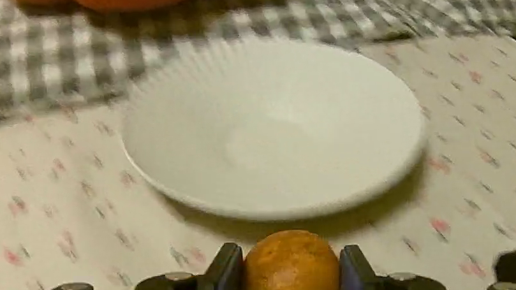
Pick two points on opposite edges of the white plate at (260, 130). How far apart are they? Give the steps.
Physical size ≈ 20.8 cm
Edge pixels: (122, 123), (424, 137)
Apparent size = √((424 − 122)² + (137 − 123)²) = 302 px
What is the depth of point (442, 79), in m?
0.451
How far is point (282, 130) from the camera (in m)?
0.376
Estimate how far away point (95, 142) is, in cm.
35.7
